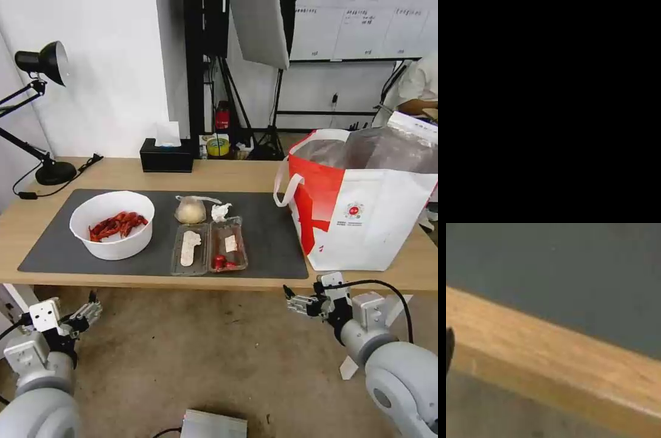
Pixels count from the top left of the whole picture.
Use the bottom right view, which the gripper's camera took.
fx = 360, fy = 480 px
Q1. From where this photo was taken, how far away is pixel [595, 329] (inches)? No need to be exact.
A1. 8 in.

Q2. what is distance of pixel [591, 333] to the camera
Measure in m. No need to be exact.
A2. 0.20 m.

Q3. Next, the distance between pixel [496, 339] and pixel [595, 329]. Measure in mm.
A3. 54 mm.

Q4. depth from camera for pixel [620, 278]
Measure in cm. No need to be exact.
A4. 22 cm.

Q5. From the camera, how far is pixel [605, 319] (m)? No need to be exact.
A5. 0.21 m.

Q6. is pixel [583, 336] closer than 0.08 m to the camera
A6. Nope.

